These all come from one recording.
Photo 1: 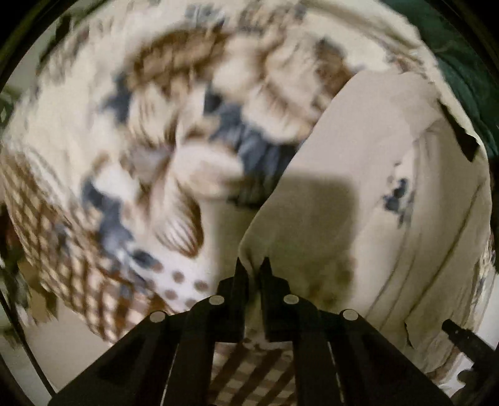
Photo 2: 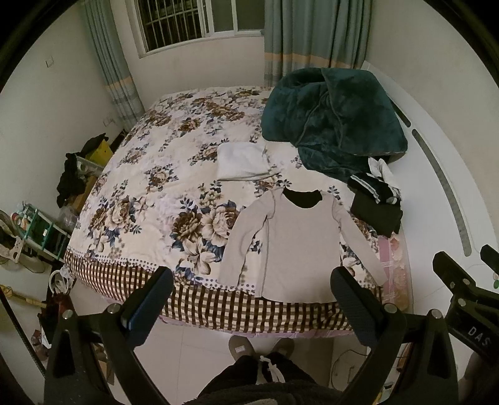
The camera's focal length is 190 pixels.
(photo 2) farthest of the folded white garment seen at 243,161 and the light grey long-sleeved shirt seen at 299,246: folded white garment
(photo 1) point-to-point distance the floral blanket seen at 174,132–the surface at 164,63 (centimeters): 10.8
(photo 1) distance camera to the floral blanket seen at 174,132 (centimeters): 14.9
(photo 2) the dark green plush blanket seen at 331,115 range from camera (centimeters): 92.9
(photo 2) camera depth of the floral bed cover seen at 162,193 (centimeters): 86.3
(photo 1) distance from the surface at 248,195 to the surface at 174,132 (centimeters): 8.8
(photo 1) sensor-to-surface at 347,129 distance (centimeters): 14.1
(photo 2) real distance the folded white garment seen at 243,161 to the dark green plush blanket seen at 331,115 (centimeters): 59.3
